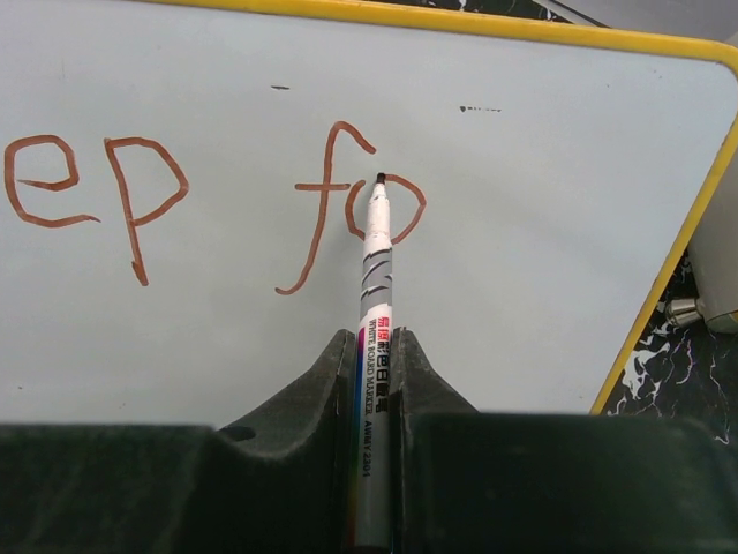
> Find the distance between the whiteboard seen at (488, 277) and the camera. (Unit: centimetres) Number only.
21.8
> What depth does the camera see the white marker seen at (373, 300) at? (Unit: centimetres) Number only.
14.9
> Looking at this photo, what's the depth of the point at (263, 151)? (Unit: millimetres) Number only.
184
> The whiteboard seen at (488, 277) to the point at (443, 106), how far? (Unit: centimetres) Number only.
7.8
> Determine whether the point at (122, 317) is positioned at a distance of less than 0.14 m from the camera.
No.
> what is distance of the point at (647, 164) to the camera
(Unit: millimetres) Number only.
188
